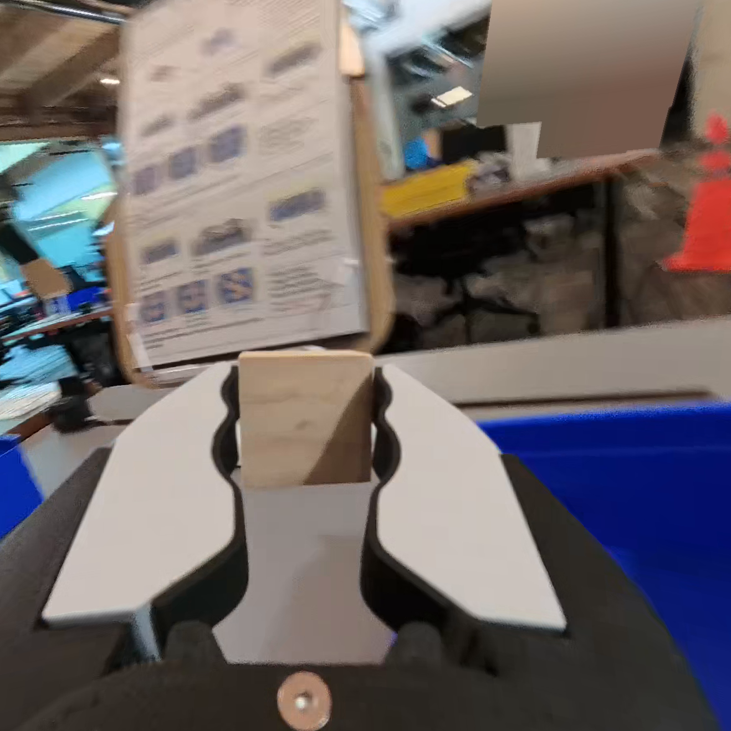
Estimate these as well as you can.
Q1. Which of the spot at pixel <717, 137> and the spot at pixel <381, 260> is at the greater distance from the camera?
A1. the spot at pixel <717, 137>

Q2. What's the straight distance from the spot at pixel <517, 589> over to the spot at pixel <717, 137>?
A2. 306.6 cm

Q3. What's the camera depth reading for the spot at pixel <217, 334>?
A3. 45.1 cm

